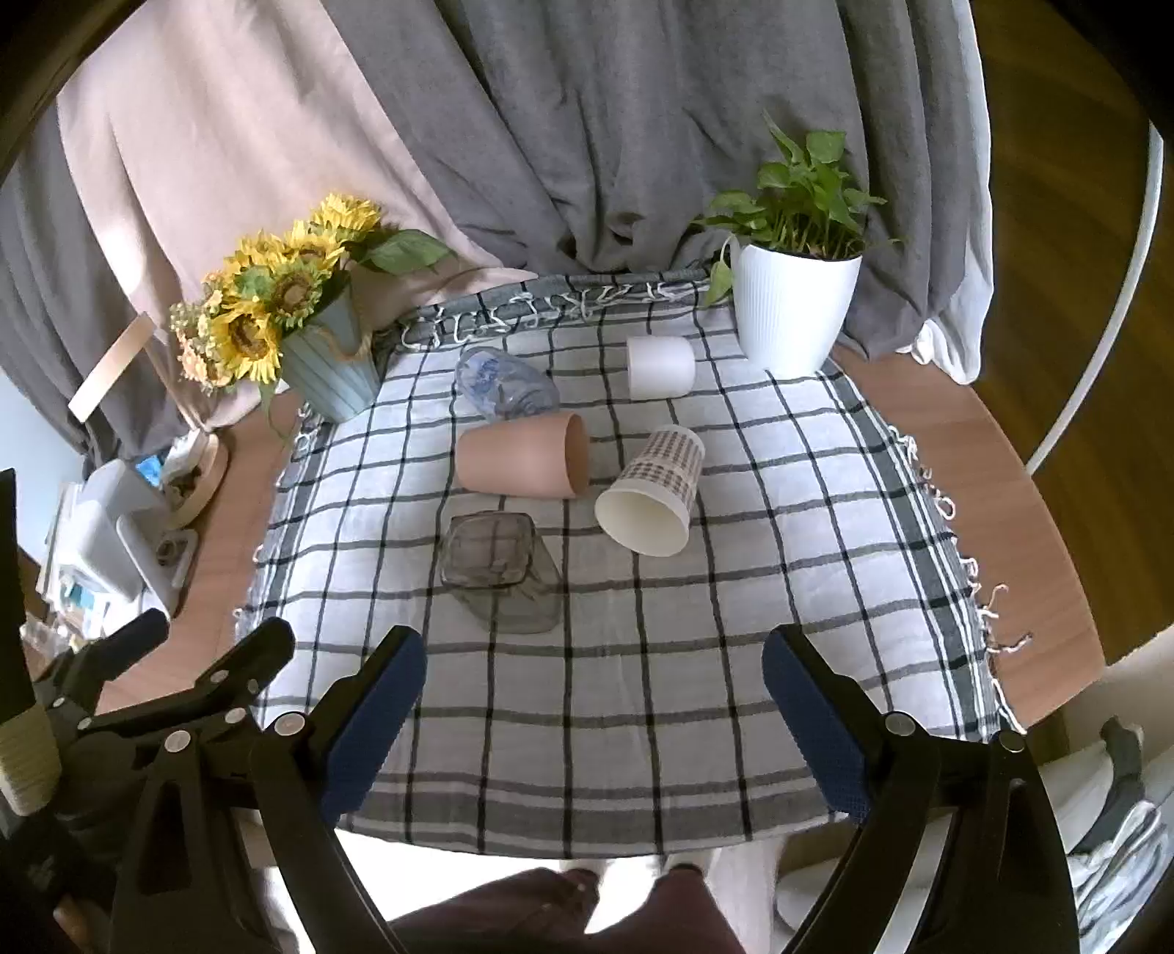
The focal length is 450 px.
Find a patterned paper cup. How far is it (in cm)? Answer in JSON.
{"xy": [654, 486], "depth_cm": 31.6}
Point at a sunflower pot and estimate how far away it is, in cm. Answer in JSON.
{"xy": [326, 362], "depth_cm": 44.5}
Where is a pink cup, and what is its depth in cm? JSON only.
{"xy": [519, 456], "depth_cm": 36.3}
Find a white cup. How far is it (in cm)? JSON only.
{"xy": [658, 366], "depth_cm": 41.7}
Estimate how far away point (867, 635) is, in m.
0.289
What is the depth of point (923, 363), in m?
0.455
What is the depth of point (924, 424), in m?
0.401
